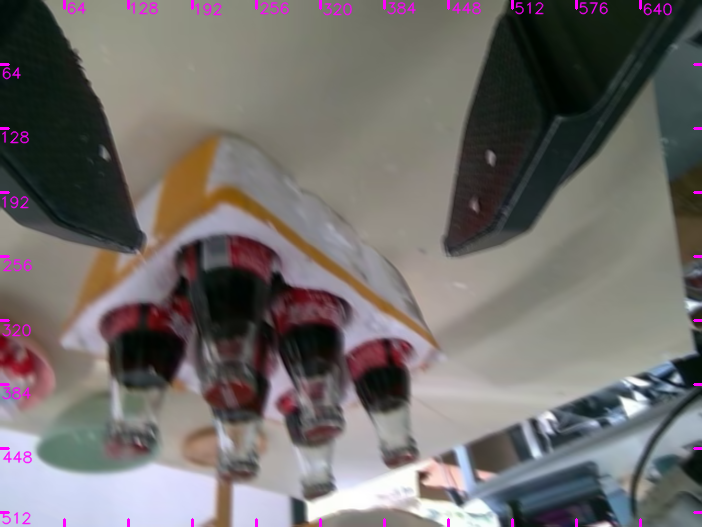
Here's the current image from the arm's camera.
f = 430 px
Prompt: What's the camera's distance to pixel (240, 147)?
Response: 29.5 cm.

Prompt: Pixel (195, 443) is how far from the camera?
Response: 61.7 cm.

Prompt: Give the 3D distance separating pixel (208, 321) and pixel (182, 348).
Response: 6.4 cm.

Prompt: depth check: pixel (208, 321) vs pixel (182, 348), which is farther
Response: Pixel (182, 348).

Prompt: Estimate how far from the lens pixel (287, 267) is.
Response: 27.1 cm.

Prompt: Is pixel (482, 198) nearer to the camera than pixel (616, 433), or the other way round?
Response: Pixel (482, 198).

